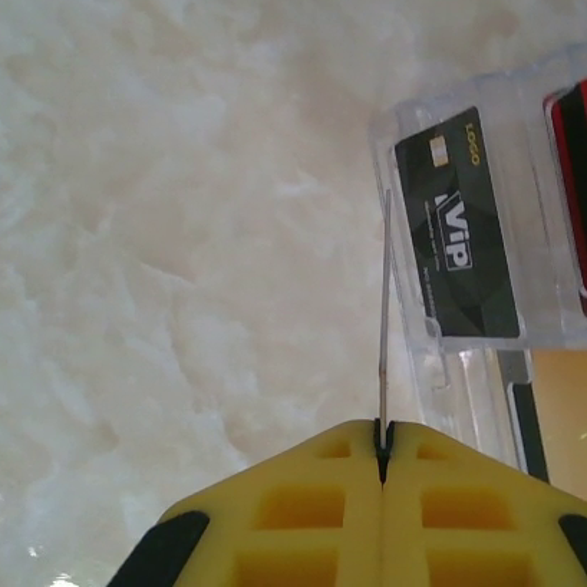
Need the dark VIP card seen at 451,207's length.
8.4 centimetres
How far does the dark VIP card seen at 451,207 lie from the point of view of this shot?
22.2 centimetres
